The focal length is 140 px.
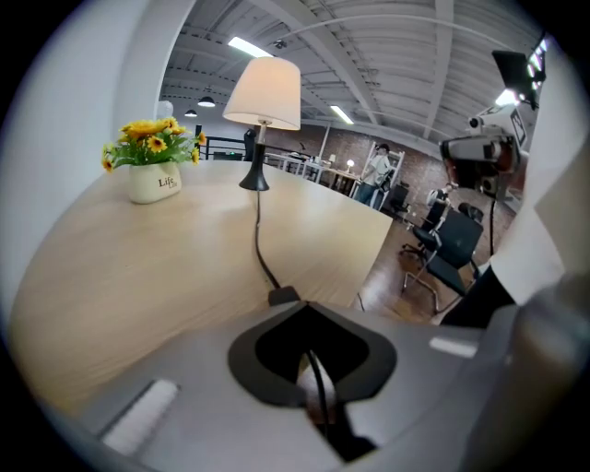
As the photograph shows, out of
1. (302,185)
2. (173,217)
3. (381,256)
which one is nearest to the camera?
(173,217)

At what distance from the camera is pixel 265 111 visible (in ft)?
0.79

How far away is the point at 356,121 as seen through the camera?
3.70 meters

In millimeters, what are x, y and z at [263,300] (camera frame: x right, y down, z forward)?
(-33, 63, 121)

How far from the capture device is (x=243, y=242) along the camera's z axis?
0.18 meters

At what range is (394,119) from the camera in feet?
9.64

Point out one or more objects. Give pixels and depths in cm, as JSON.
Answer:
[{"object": "small black block", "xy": [283, 296], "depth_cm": 11.8}]

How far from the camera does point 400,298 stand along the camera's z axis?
3.803 ft

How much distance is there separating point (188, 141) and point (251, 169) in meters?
0.19

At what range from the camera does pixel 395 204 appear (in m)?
3.95

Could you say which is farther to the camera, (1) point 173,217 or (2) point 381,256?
(2) point 381,256

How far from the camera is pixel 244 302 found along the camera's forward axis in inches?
4.50

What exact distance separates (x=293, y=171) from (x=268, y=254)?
4.68 m

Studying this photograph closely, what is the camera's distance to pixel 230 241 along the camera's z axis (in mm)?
180

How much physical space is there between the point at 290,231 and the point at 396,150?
17.721ft

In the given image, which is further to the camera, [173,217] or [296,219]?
[296,219]

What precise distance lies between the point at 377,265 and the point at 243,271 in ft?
5.87

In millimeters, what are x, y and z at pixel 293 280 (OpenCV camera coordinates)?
(-5, 52, 151)
